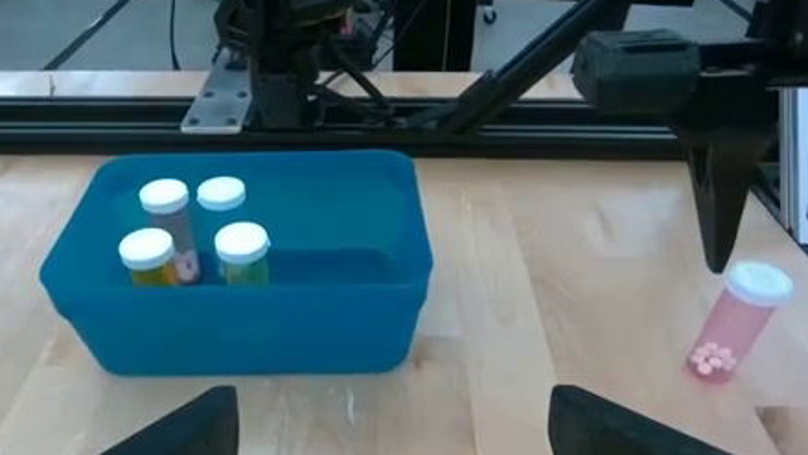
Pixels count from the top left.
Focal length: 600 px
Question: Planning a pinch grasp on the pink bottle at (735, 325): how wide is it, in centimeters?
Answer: 2.4 centimeters

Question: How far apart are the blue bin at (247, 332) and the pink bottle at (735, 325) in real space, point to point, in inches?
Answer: 9.3 inches

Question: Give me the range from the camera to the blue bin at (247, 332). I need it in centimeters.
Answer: 29.0 centimeters

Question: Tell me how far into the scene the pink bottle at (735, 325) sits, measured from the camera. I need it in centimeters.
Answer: 28.6 centimeters

